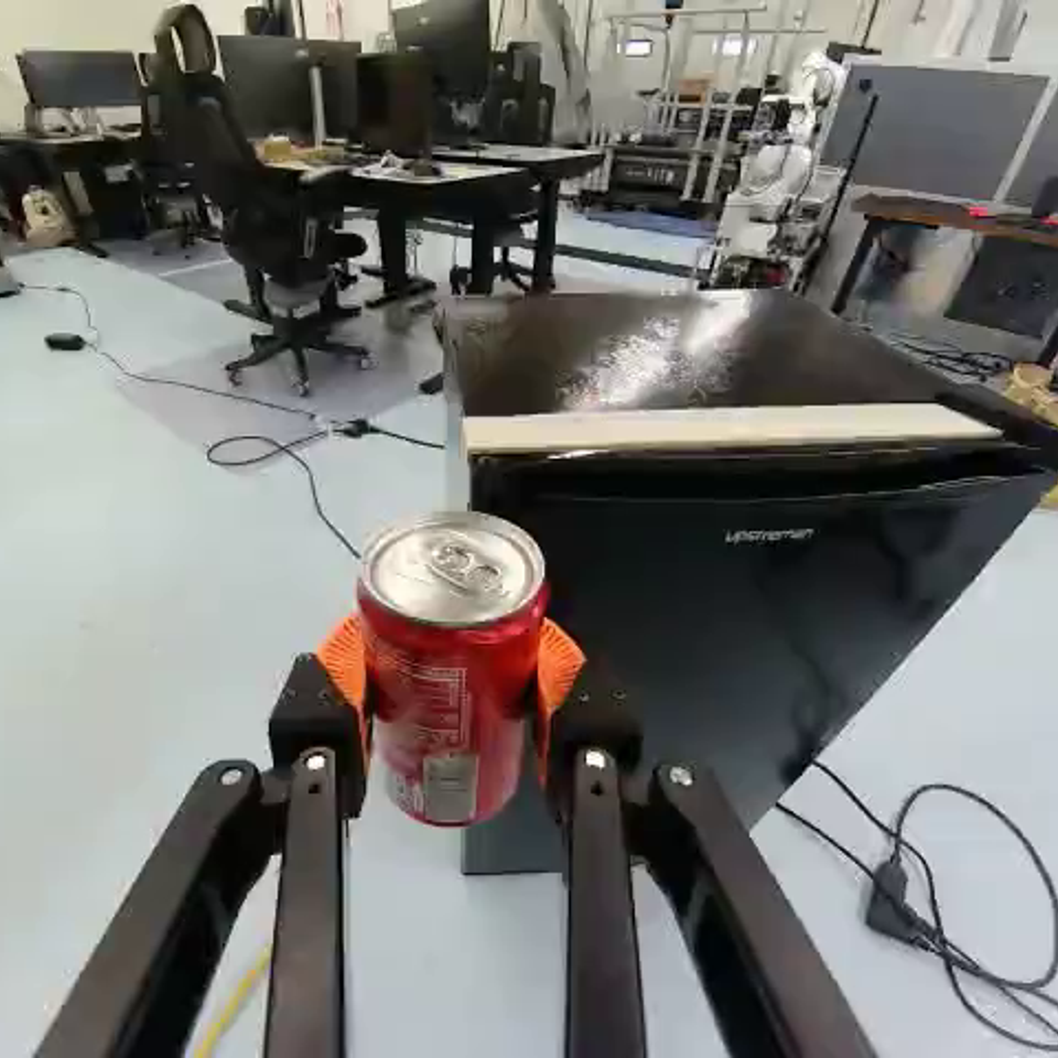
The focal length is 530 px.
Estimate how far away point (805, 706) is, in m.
0.579
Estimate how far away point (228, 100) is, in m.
1.656
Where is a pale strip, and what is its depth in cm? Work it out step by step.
Position in the image: (730, 426)
Edge pixels: (464, 437), (977, 421)
Apparent size = sqrt((977 - 464)^2 + (437 - 421)^2) = 513 px
True size ≈ 42.4 cm
Distance = focal length * true size / apparent size = 530 * 42.4 / 513 = 43.8 cm
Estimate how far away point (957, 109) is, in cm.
229.9
